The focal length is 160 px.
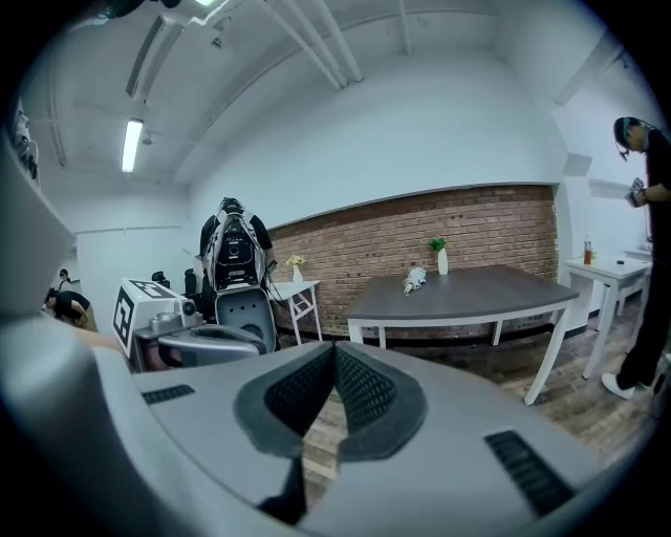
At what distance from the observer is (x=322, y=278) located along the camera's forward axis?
172.2 centimetres

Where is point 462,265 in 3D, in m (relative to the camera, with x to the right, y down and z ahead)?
(1.090, 0.004, 1.144)

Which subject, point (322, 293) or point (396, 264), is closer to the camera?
point (396, 264)

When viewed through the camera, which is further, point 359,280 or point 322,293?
point 322,293

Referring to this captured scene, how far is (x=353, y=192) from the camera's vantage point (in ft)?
4.319

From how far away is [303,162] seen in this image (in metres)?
1.473

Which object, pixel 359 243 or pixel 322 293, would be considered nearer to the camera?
pixel 359 243

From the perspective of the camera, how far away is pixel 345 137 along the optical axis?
126.0 centimetres

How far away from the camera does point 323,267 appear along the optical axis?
1698mm

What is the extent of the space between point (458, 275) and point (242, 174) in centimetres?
275.7

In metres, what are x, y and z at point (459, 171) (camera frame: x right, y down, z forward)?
(0.969, -0.733, 0.940)

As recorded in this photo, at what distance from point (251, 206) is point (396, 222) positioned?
178.8 cm

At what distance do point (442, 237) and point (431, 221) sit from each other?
0.546 feet

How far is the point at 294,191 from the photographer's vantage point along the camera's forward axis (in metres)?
1.566

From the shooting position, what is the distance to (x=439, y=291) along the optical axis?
32.05 inches

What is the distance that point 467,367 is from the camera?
0.959 meters

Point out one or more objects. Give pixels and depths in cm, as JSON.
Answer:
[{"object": "umbrella", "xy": [414, 280], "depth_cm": 93.2}]

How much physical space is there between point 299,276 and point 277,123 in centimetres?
194.9
